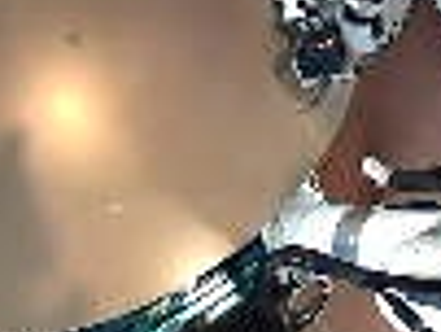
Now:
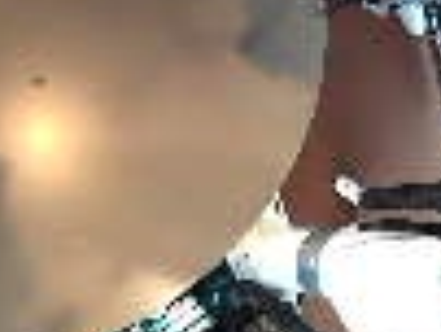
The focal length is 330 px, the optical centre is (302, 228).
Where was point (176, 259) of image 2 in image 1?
[208, 231]
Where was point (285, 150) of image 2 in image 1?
[322, 123]
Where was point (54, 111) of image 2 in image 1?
[81, 76]
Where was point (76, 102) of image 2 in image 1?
[104, 68]
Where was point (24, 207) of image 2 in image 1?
[50, 173]
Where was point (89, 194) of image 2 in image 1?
[120, 160]
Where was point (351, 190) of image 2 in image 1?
[378, 171]
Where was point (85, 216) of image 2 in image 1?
[114, 183]
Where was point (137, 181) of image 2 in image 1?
[170, 148]
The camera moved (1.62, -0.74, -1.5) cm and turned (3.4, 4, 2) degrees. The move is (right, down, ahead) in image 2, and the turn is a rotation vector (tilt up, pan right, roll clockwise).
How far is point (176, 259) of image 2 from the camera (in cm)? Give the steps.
In image 1: (208, 231)
Lens distortion: small
Corrected for the turn = (208, 231) rotated by (-3.4, -4, -2) degrees = (183, 255)
Shift in x = 183 - 176 = 7 px, too small to triangulate
Depth ~ 37.2 cm
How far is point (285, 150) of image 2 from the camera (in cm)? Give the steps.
In image 1: (322, 123)
Lens distortion: small
Corrected for the turn = (322, 123) rotated by (-3.4, -4, -2) degrees = (296, 144)
Shift in x = 296 - 285 = 11 px
Pixels from centre = 296 - 302 = -6 px
Depth = (focal length * move right - pixels from centre * move ahead) / shift = (330 * 1.62 - (-6) * (-1.5)) / 11 = (534.6 - 9) / 11 = 525.6 / 11 = 47.8 cm
